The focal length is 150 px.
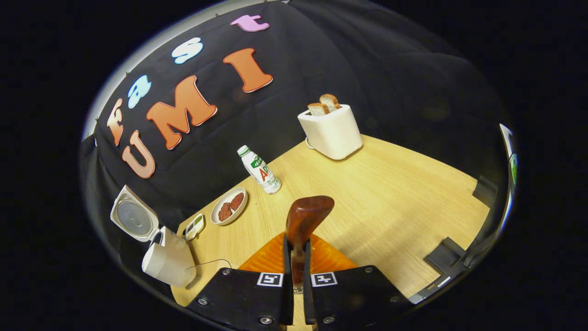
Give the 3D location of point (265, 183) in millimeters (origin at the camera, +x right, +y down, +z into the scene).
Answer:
(-90, 52, 439)

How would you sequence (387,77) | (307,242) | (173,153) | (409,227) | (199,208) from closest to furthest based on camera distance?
(307,242), (409,227), (387,77), (173,153), (199,208)

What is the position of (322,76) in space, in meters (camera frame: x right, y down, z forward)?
(0.151, -0.571, 0.639)

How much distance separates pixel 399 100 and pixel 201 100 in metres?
0.986

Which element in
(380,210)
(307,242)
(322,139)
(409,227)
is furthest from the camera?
(322,139)

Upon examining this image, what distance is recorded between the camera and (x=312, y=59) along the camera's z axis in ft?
1.883

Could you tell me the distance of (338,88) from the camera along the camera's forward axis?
698 millimetres

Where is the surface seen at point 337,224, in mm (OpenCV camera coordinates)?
(86, 129, 269)

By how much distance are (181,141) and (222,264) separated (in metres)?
0.667

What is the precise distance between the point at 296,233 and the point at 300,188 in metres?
0.330

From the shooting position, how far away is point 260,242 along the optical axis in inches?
12.70

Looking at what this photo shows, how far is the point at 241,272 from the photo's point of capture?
63 millimetres

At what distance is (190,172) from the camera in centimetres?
65.3

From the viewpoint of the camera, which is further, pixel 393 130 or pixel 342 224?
pixel 393 130

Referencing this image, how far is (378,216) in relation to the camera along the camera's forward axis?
231 millimetres

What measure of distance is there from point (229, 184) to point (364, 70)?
105.7 cm

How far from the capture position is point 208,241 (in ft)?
1.337

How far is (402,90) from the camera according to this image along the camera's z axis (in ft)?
1.519

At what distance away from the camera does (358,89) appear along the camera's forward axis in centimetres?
71.1

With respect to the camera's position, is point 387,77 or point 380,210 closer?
point 380,210

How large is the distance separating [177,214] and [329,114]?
3.637ft

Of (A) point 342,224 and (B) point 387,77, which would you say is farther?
(B) point 387,77

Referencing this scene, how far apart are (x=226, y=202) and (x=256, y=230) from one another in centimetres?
27.1
